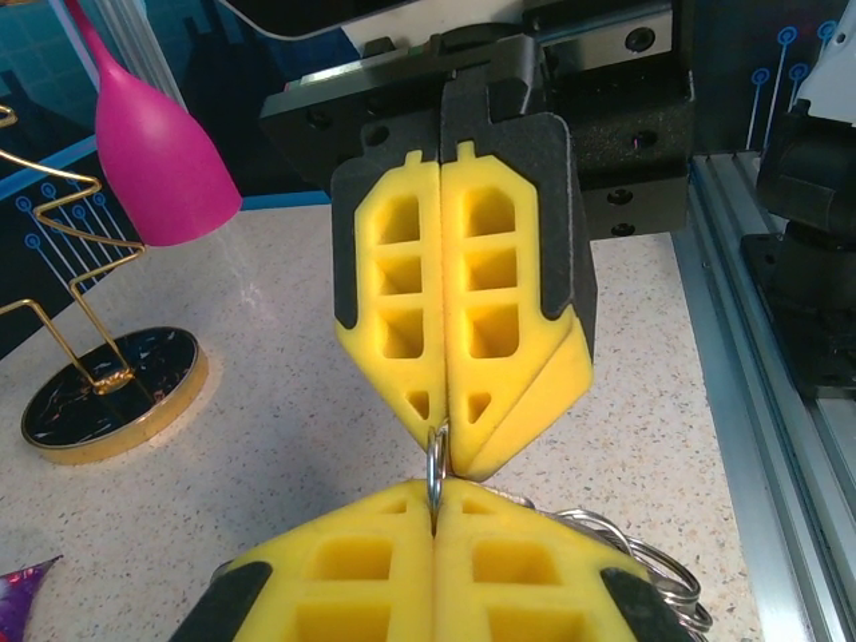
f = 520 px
Alignment to the purple snack packet at <31, 575>, two components please: lateral and vertical. In cm, please. Answer in a sentence.
Lining the jaws up with the purple snack packet at <31, 575> requires a translation of 25.0 cm to the left and 21.4 cm down.

Give the along-axis distance from the fingertip plane to the purple snack packet at <31, 575>. In cm, please. Answer in a sentence.
Projected onto the approach axis, the distance from the fingertips to the purple snack packet at <31, 575> comes to 14.1 cm.

